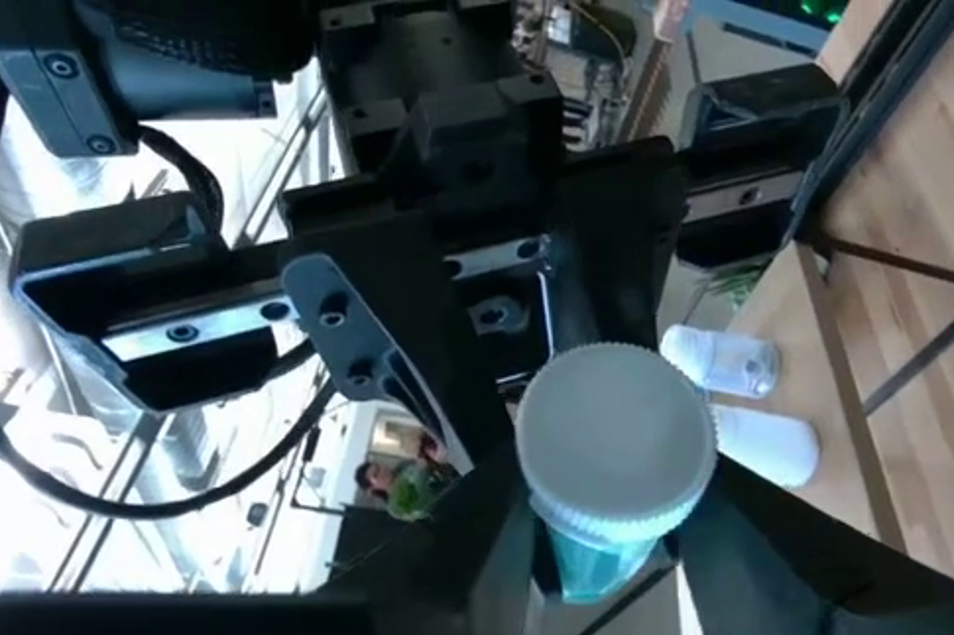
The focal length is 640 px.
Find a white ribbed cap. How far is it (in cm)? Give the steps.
Position in the image: (616, 423)
Edges: (603, 345), (629, 542)
Size in pixels = √((629 − 603)² + (542 − 345)²) = 199 px
True size ≈ 2.8 cm
Depth = focal length × true size / size in pixels = 640 × 2.8 / 199 = 9.0 cm
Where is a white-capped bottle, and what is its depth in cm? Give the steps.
Position in the image: (730, 362)
Edges: (714, 389), (724, 333)
Size in pixels = √((724 − 714)² + (389 − 333)²) = 57 px
True size ≈ 3.2 cm
Depth = focal length × true size / size in pixels = 640 × 3.2 / 57 = 35.9 cm
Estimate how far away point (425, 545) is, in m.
0.067
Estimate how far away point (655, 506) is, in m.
0.083
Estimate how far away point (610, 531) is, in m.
0.086
